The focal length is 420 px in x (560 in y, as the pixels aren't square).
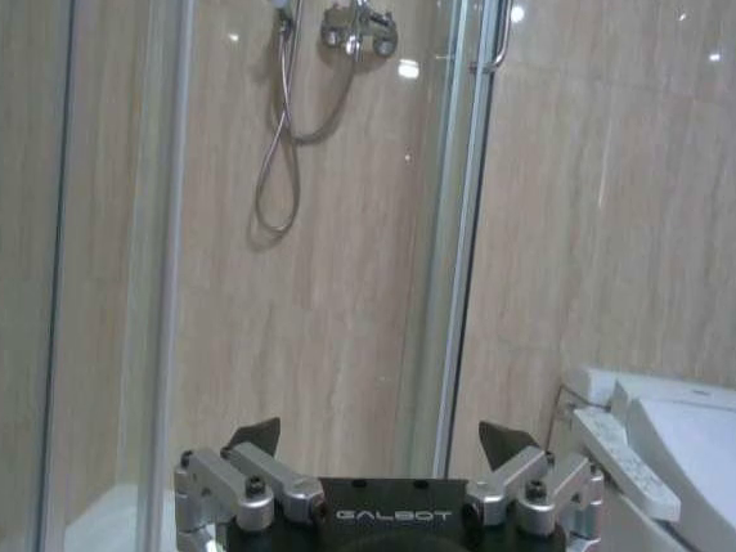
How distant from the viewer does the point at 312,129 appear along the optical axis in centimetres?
113.8

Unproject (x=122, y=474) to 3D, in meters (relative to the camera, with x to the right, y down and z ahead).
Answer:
(-0.666, 0.403, 1.109)

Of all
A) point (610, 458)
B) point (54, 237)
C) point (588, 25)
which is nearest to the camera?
point (54, 237)

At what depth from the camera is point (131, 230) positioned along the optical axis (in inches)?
43.73

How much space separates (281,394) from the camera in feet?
3.733

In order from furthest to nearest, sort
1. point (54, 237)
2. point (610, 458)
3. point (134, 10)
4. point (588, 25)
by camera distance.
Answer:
point (588, 25) > point (134, 10) > point (610, 458) > point (54, 237)

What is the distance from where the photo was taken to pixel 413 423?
1154 millimetres

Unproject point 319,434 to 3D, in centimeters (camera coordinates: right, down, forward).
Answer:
(-13.2, 32.5, 114.3)

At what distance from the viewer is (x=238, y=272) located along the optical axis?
1.130 meters

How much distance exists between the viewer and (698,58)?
3.883 ft

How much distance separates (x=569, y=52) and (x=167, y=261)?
45.87 inches

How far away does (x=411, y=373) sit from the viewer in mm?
1155

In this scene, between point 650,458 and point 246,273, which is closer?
point 650,458

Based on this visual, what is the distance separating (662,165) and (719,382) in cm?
49.9

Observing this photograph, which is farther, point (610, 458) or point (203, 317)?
point (203, 317)

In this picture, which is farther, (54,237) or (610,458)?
(610,458)

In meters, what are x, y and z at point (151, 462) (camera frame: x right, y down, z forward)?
(-0.221, 0.142, 0.417)

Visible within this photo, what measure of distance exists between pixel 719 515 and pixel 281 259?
981 mm

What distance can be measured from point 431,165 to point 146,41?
797mm

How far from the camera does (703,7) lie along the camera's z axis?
1.178 meters

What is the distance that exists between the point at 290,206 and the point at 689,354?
1174mm

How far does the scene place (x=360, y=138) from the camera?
3.757 ft

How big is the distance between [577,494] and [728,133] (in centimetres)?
144.8
